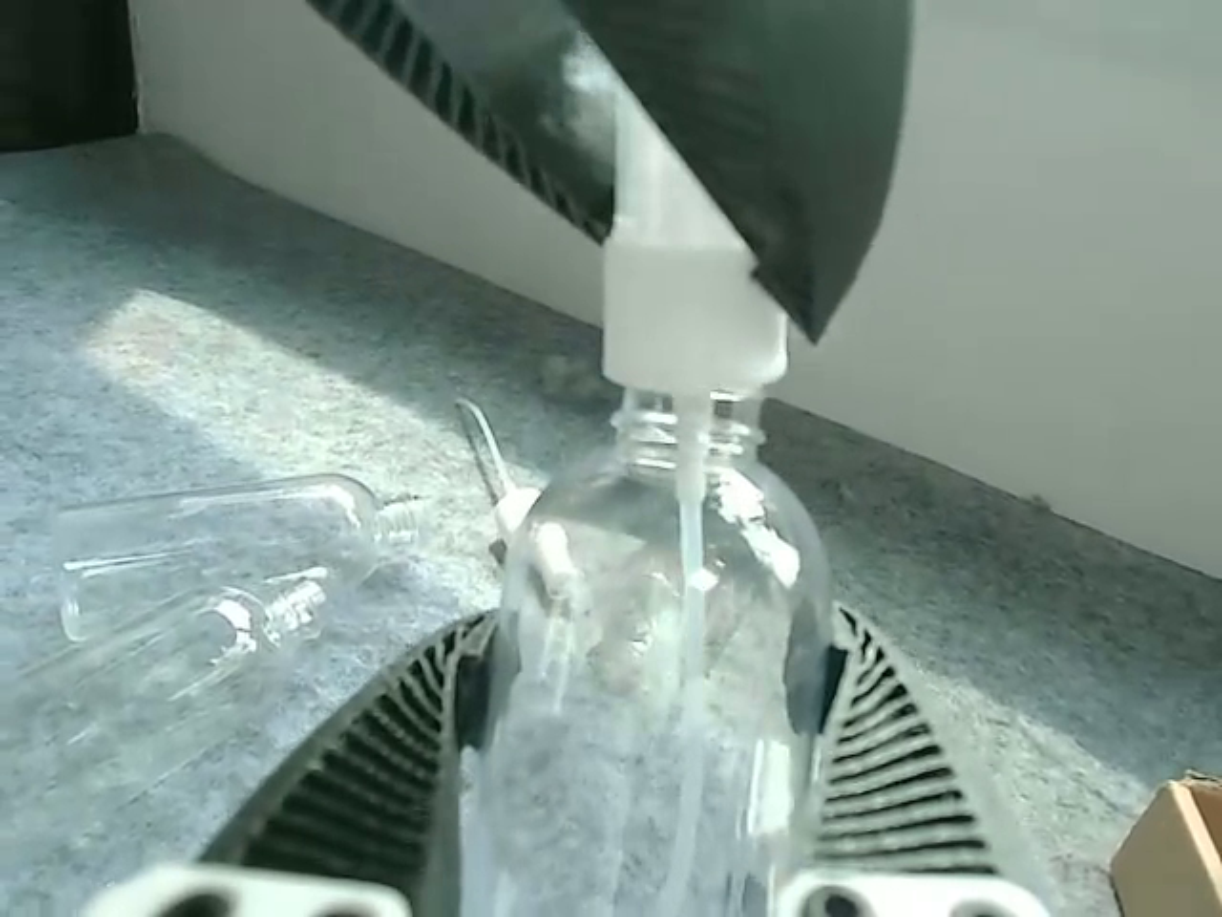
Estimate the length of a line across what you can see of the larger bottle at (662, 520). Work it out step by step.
Actual size ≈ 3.7 cm
Opposite edges: (537, 503), (819, 542)
Size in pixels = √((819 - 537)² + (542 - 503)²) = 285 px
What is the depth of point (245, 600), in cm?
26.1
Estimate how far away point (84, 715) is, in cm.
24.3
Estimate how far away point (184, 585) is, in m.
0.266
